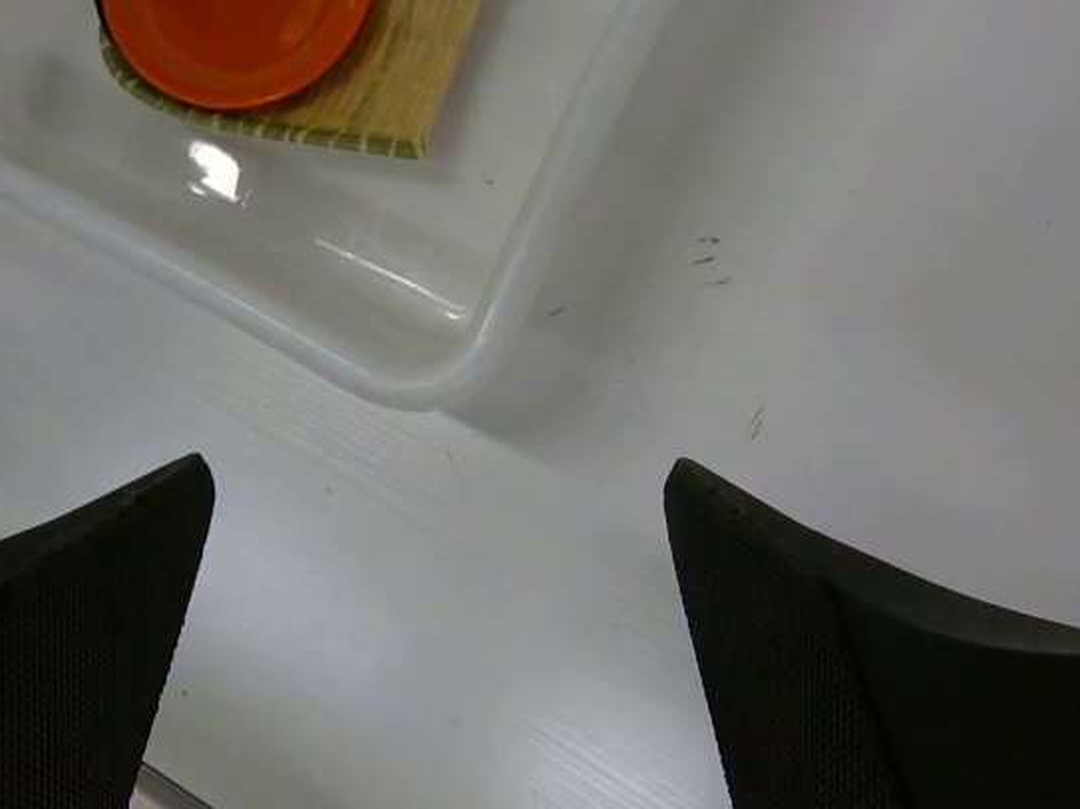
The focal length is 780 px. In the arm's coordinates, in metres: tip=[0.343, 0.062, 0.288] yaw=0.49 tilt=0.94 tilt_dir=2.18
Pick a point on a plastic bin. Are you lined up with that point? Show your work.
Plastic bin: pixel (390, 275)
Where the gripper would land, going straight down: (549, 442)
Error right in the image ≈ -0.086 m
Error up in the image ≈ 0.091 m
Image right, in the arm's axes = (cos(yaw), sin(yaw)) = (cos(0.49), sin(0.49)) = (0.882, 0.471)
Image up, in the arm's axes = (-sin(yaw), cos(yaw)) = (-0.471, 0.882)
Move = error right × image right + error up × image up = -0.086 × (0.882, 0.471) + 0.091 × (-0.471, 0.882) = (-0.119, 0.040) m
Target = tip + move = (0.343, 0.062) + (-0.119, 0.040) = (0.224, 0.102) m
Distance to move = √((-0.119)² + 0.040²) = 0.126 m
Lined up (within 0.02 m)? 0.126 ≥ 0.02, so no
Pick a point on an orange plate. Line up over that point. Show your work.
Orange plate: pixel (231, 2)
Where the gripper would land, going straight down: (549, 442)
Error right in the image ≈ -0.166 m
Error up in the image ≈ 0.236 m
Image right, in the arm's axes = (cos(yaw), sin(yaw)) = (cos(0.49), sin(0.49)) = (0.882, 0.471)
Image up, in the arm's axes = (-sin(yaw), cos(yaw)) = (-0.471, 0.882)
Move = error right × image right + error up × image up = -0.166 × (0.882, 0.471) + 0.236 × (-0.471, 0.882) = (-0.258, 0.130) m
Target = tip + move = (0.343, 0.062) + (-0.258, 0.130) = (0.085, 0.192) m
Distance to move = √((-0.258)² + 0.130²) = 0.289 m
Lined up before moving (within 0.02 m)? 0.289 ≥ 0.02, so no
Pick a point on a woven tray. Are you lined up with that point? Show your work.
Woven tray: pixel (376, 102)
Where the gripper would land, going straight down: (549, 442)
Error right in the image ≈ -0.084 m
Error up in the image ≈ 0.175 m
Image right, in the arm's axes = (cos(yaw), sin(yaw)) = (cos(0.49), sin(0.49)) = (0.882, 0.471)
Image up, in the arm's axes = (-sin(yaw), cos(yaw)) = (-0.471, 0.882)
Move = error right × image right + error up × image up = -0.084 × (0.882, 0.471) + 0.175 × (-0.471, 0.882) = (-0.157, 0.115) m
Target = tip + move = (0.343, 0.062) + (-0.157, 0.115) = (0.186, 0.177) m
Distance to move = √((-0.157)² + 0.115²) = 0.195 m
Lined up (within 0.02 m)? 0.195 ≥ 0.02, so no
